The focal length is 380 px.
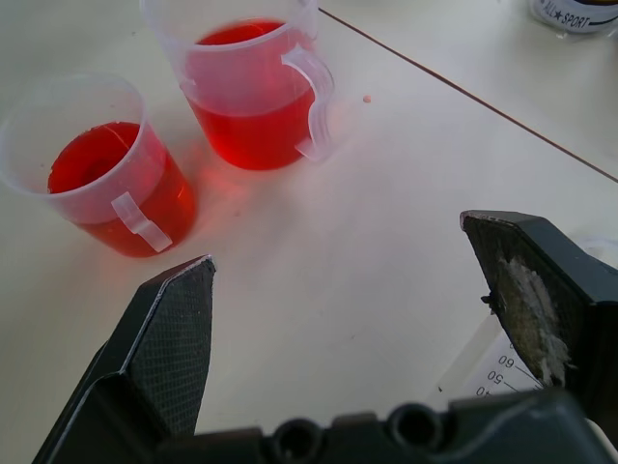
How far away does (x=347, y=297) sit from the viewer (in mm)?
220

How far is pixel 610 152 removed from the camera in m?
0.260

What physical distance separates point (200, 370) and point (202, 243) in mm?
159

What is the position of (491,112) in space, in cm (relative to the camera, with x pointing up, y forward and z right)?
(8.7, 27.5, 13.6)

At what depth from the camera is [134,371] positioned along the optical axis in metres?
0.061

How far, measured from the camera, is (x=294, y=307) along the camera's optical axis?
0.217 meters

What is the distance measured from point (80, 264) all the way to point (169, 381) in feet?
0.640

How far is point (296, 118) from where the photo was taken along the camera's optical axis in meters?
0.237

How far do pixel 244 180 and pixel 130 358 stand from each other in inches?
7.83

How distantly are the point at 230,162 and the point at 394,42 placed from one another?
0.166m

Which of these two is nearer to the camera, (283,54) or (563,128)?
(283,54)

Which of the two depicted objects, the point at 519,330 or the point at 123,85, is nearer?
the point at 519,330

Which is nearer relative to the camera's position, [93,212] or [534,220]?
[534,220]

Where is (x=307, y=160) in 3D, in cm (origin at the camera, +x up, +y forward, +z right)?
(4.8, 25.8, 0.2)

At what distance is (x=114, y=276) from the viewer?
9.00 inches

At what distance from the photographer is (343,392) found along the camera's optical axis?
19.8 centimetres

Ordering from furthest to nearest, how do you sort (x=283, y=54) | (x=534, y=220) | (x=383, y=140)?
(x=383, y=140)
(x=283, y=54)
(x=534, y=220)

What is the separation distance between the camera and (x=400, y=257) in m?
0.230

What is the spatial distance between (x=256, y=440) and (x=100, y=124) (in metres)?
0.221

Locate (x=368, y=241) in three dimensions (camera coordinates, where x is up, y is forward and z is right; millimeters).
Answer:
(-6, 234, 39)

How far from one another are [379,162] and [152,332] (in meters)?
0.214

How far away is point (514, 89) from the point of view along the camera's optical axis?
0.283 meters

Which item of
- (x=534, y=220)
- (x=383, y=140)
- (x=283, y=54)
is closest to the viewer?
(x=534, y=220)
